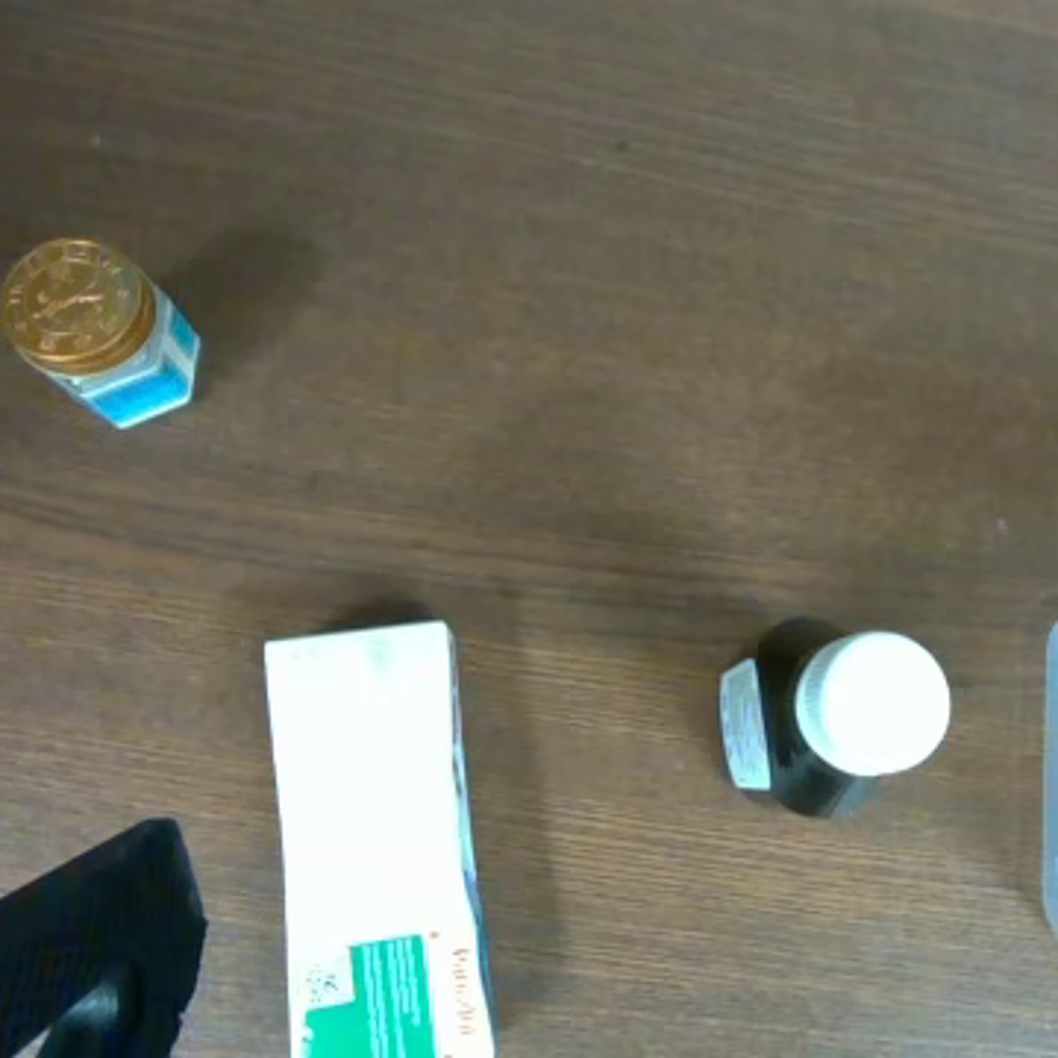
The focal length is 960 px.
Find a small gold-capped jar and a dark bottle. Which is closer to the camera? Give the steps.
Small gold-capped jar: at (92, 324), depth: about 26.6 cm
Dark bottle: at (836, 700), depth: about 20.1 cm
Depths: 20.1 < 26.6
Closer to the camera: dark bottle
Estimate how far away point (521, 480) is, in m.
0.321
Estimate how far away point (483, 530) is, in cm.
31.5
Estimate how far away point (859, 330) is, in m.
0.351
